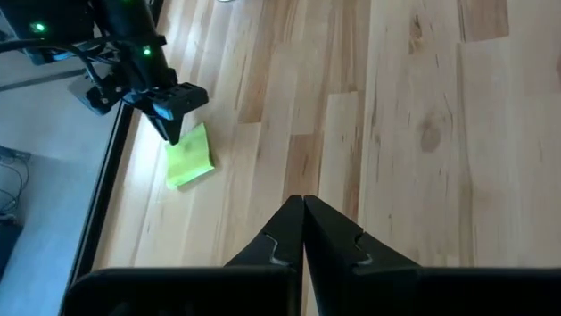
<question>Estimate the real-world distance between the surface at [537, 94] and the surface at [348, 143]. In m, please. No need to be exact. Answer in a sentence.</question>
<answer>The segment joining the surface at [537, 94] and the surface at [348, 143] has a length of 0.17 meters.</answer>
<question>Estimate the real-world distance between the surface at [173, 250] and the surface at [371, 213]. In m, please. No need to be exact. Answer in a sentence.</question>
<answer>The segment joining the surface at [173, 250] and the surface at [371, 213] has a length of 0.26 meters.</answer>
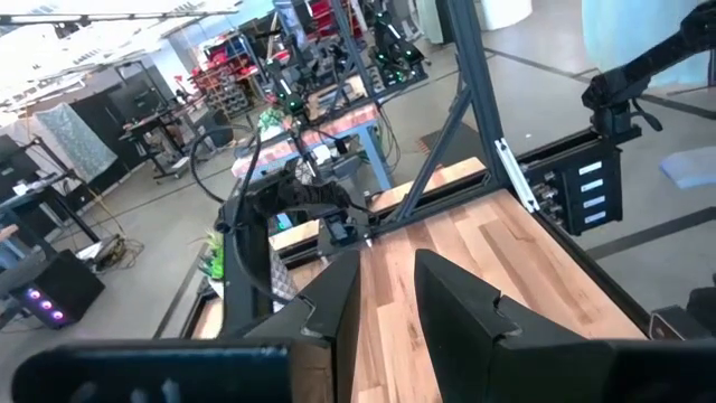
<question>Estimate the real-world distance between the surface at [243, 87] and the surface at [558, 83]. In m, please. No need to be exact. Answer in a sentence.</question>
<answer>The segment joining the surface at [243, 87] and the surface at [558, 83] has a length of 4.21 meters.</answer>
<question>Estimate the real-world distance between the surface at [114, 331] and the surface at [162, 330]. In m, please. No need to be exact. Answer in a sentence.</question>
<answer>The segment joining the surface at [114, 331] and the surface at [162, 330] has a length of 0.54 meters.</answer>
